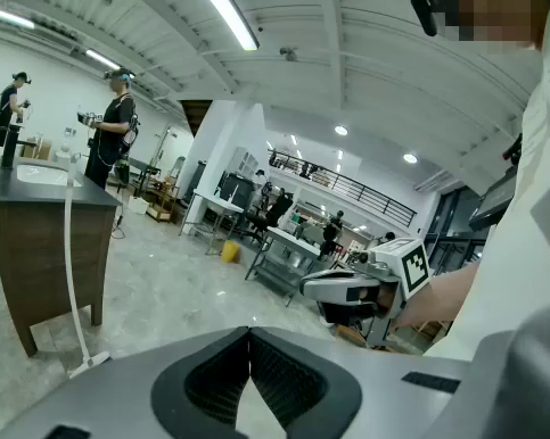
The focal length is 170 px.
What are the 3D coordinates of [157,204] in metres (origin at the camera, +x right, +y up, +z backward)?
(-2.321, 0.370, -2.980)

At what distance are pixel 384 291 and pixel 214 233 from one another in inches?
92.70

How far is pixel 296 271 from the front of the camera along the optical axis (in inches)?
89.04

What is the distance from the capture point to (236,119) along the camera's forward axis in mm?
2709

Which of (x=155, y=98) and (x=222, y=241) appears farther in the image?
(x=155, y=98)

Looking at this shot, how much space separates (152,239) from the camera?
1866mm

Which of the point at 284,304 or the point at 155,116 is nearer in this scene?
the point at 284,304

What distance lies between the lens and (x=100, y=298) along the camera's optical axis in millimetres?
545

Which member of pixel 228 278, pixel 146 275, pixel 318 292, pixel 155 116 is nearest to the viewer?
pixel 318 292

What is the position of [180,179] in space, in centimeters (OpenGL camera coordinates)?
(-190.3, 88.2, -320.2)

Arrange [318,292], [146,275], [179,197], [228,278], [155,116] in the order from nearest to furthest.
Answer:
1. [318,292]
2. [146,275]
3. [228,278]
4. [179,197]
5. [155,116]

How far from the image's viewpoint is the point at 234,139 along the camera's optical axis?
9.291 ft

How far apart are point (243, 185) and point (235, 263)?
141.4cm

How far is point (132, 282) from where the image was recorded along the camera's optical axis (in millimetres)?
1026

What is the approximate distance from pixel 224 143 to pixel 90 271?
2685 mm

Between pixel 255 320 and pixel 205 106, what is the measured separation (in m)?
4.53

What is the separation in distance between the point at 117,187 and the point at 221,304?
13.025ft

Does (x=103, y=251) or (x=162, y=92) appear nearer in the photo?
(x=103, y=251)

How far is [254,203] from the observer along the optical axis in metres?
3.64

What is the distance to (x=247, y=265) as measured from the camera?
2.59 meters

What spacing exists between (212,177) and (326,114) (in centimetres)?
205.3

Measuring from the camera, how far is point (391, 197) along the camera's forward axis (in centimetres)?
698.0

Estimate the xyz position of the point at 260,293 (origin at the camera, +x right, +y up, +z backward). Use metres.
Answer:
(-0.166, -0.918, -1.990)
